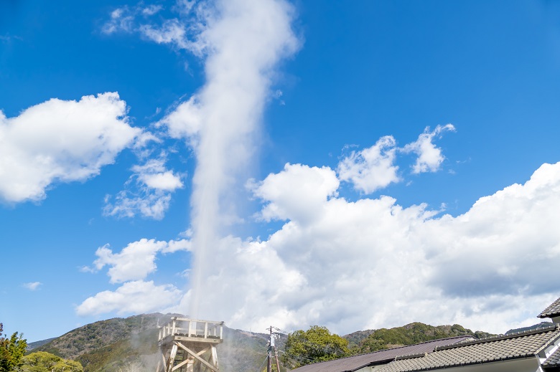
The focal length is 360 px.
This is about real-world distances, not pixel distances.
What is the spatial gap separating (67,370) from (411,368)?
133ft

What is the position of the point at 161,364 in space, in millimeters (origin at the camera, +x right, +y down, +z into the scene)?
(-7986, 12089, 24047)

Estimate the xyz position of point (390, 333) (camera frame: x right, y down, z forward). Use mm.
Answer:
(23921, 31894, 76688)

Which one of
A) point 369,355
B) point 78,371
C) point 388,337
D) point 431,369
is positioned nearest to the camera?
point 431,369

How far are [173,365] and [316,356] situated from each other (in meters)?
29.1

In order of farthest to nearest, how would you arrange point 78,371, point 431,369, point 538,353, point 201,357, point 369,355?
point 78,371
point 369,355
point 201,357
point 431,369
point 538,353

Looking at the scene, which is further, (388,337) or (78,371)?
(388,337)

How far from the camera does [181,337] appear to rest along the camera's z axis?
2195cm

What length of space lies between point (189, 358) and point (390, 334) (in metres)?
64.4

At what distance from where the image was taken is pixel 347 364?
2869 cm

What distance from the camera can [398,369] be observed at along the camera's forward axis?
2239 cm

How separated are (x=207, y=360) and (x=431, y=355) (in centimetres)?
1498

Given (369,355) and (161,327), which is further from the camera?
(369,355)

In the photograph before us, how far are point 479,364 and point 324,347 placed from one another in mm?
31520

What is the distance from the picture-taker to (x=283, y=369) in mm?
70438

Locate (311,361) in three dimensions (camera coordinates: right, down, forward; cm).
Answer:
(419, 2308, 4666)

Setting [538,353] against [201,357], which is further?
[201,357]

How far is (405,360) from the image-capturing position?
24.0m

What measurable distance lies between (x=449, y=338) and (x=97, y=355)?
7886 cm

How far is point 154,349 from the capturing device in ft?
161

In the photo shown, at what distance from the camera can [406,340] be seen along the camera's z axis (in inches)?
2987

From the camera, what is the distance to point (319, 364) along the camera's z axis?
115 feet

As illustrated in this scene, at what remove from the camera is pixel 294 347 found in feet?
157
